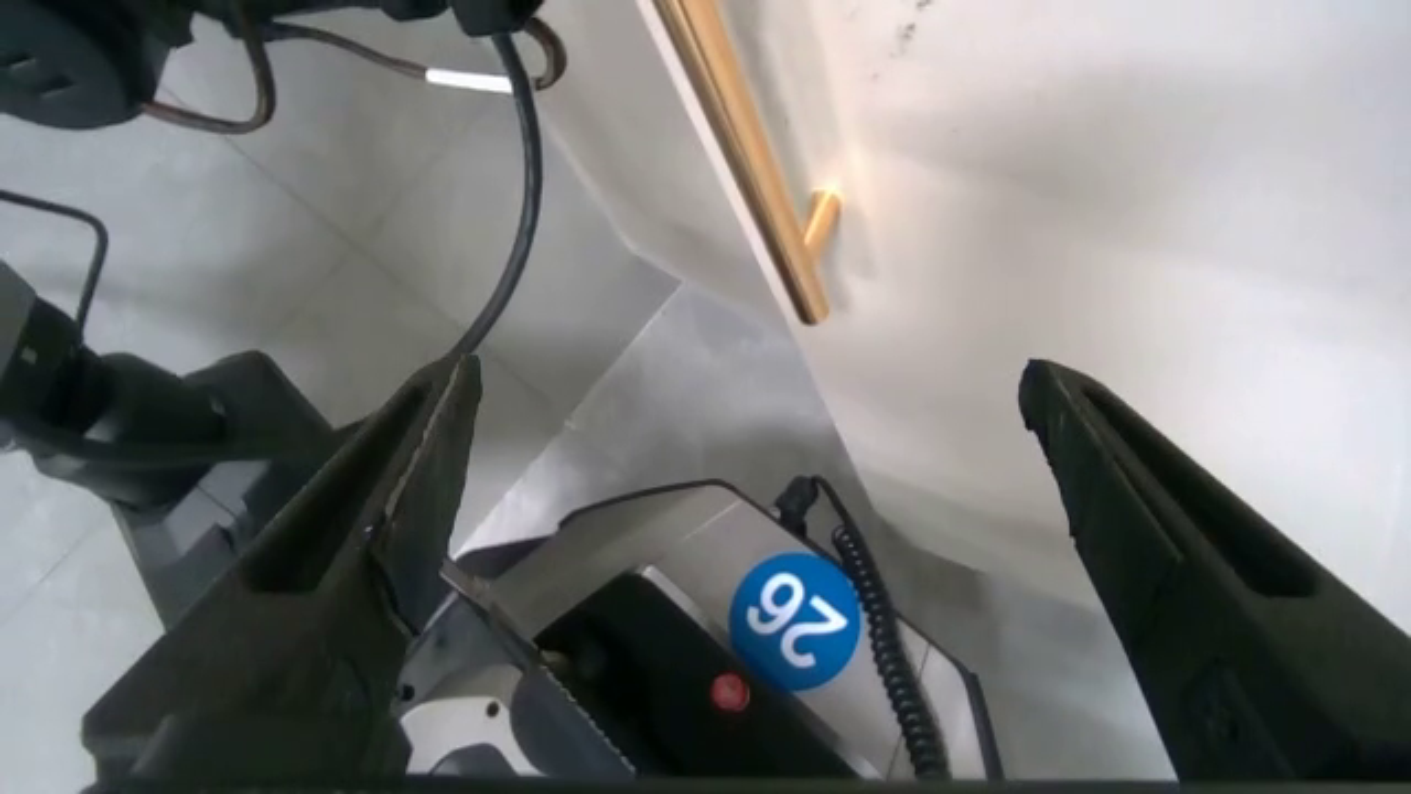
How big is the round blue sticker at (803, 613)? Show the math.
True size: about 11.4 cm
Opposite edges: (750, 667), (844, 573)
Apparent size = sqrt((844 - 750)^2 + (667 - 573)^2) = 133 px
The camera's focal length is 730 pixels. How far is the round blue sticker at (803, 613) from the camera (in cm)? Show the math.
Depth = focal length * true size / apparent size = 730 * 11.4 / 133 = 62.6 cm
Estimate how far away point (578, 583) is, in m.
0.696
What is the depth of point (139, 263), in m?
0.561
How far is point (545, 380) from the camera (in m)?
0.904
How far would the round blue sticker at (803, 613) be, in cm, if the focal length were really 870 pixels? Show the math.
Depth = focal length * true size / apparent size = 870 * 11.4 / 133 = 74.6 cm
